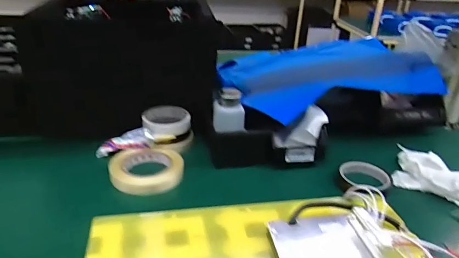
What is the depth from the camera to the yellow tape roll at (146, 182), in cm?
65.4
